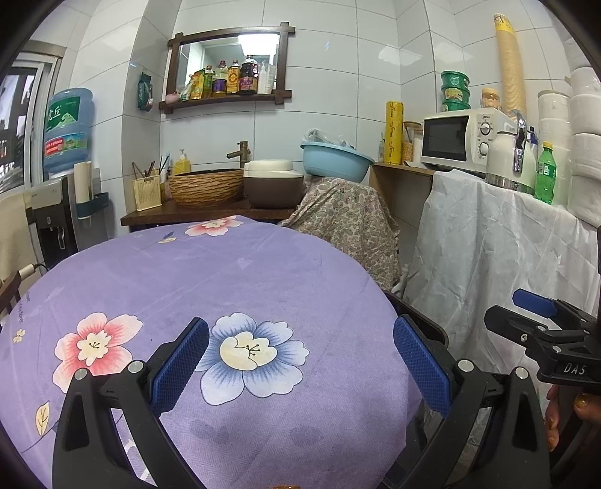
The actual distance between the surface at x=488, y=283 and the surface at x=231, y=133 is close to 134.9 cm.
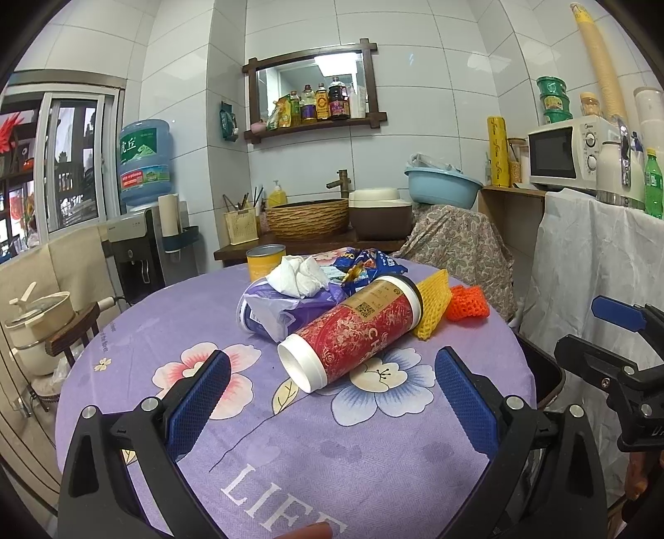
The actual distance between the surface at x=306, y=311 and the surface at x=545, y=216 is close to 83.1 cm.
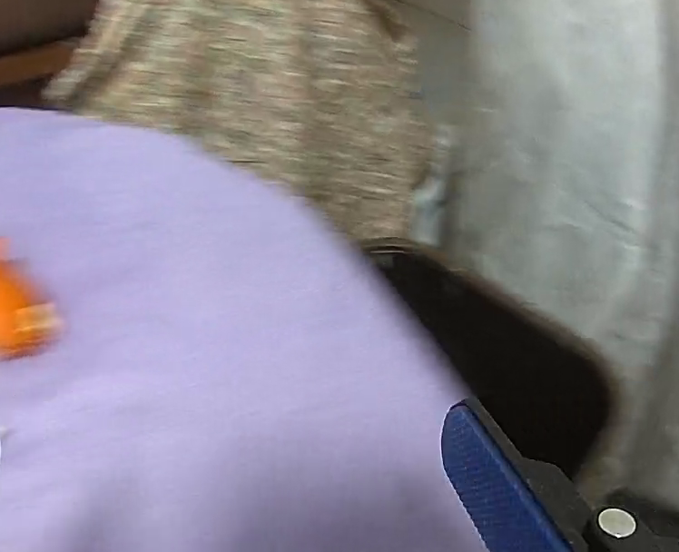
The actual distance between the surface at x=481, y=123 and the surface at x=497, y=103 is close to 5.1 cm.
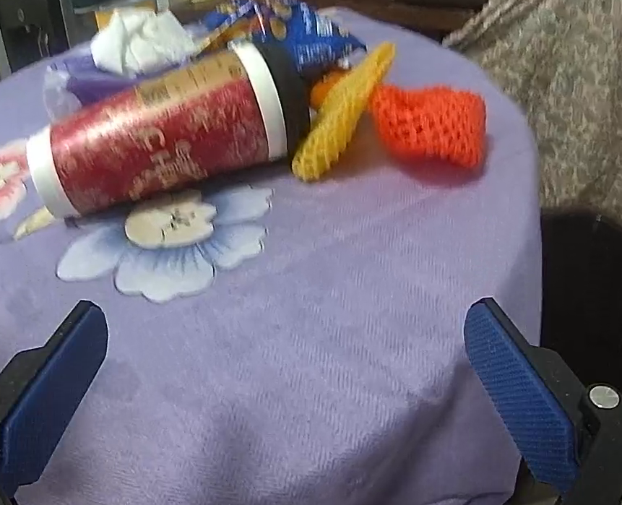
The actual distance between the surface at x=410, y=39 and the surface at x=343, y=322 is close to 41.3 cm.
